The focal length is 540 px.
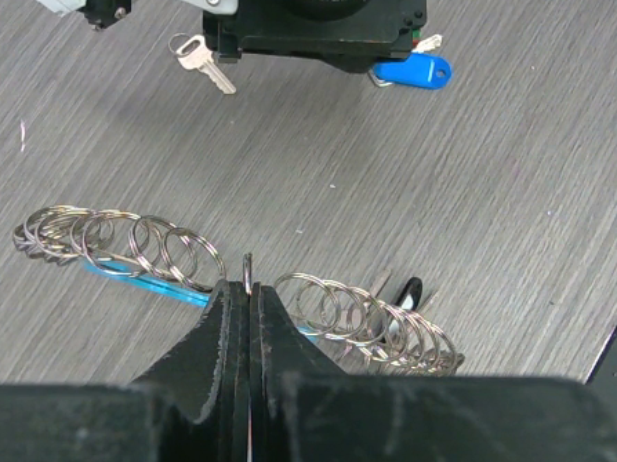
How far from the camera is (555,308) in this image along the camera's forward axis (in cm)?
30.9

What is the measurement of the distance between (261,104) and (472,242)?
0.506 ft

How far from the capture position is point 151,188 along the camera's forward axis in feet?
1.11

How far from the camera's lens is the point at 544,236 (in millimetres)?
319

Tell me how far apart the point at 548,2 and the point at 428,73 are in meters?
0.09

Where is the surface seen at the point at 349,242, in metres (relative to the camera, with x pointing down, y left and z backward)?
(0.006, -0.024, -0.323)

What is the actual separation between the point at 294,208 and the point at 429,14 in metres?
0.16

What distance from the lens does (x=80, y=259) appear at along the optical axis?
0.33 m

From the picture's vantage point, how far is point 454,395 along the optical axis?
0.114ft

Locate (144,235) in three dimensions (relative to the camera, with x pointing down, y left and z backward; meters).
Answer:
(0.003, 0.102, -0.330)

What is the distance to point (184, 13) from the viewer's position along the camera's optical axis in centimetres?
36.7

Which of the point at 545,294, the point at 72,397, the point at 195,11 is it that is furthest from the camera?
the point at 195,11

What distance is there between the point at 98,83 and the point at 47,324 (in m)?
0.16

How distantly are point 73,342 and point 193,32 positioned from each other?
0.22 metres

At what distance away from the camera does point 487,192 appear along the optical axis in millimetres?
326

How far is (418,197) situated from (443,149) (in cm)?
3.4

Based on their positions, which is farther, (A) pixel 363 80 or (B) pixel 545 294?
(A) pixel 363 80

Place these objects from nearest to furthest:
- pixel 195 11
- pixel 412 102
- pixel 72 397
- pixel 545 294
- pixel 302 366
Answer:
pixel 72 397 < pixel 302 366 < pixel 545 294 < pixel 412 102 < pixel 195 11

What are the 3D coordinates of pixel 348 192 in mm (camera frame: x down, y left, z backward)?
(-23, -24, -330)

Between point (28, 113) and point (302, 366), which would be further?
point (28, 113)

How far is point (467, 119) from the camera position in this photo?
33.7cm

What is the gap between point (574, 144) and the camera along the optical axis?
331mm

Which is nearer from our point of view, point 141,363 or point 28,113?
point 141,363
